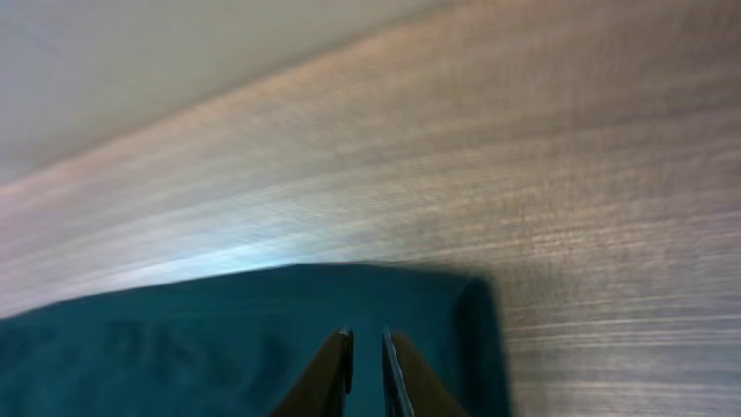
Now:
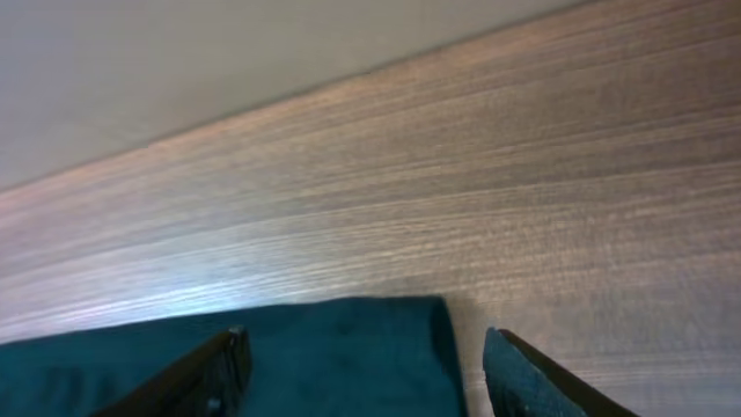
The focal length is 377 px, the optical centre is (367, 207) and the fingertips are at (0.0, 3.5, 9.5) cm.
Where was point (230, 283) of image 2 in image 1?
[271, 242]
